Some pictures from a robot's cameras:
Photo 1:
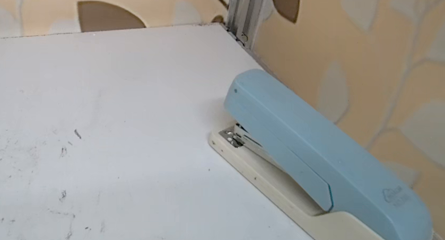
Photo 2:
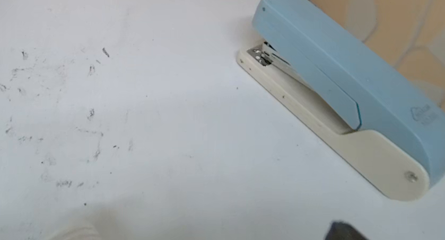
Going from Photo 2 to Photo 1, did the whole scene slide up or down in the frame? down
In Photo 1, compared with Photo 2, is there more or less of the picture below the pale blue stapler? less
